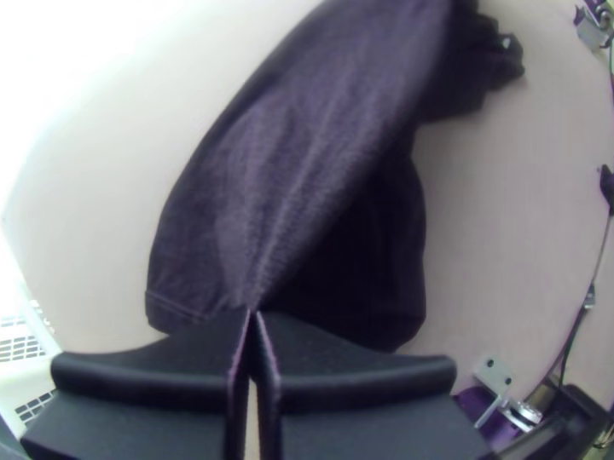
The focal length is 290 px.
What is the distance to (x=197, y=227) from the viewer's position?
9.54 inches

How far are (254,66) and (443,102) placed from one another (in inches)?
7.92

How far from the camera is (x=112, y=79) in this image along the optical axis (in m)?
0.295

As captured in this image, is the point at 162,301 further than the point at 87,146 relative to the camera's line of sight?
No

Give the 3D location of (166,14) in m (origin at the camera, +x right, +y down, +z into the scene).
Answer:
(-0.182, -0.315, 0.303)

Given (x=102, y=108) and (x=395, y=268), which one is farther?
(x=102, y=108)

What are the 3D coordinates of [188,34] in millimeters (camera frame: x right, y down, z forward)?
(-138, -254, 293)

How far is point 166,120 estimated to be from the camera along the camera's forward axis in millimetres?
278

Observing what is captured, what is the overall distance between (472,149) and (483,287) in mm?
130

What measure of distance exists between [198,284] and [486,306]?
26.6cm

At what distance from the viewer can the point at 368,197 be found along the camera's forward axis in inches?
9.07

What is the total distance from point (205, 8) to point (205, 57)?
0.100m

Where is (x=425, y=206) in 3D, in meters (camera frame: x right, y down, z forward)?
(0.105, -0.021, 0.246)

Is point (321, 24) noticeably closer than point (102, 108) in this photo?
Yes

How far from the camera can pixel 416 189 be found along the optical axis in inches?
9.35

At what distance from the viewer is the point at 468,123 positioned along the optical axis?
0.255 meters

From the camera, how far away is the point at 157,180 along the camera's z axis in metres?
0.271

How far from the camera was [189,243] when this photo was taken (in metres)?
0.240

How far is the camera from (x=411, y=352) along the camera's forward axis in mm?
235

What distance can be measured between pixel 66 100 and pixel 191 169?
292 mm

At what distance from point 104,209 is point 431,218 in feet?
1.110
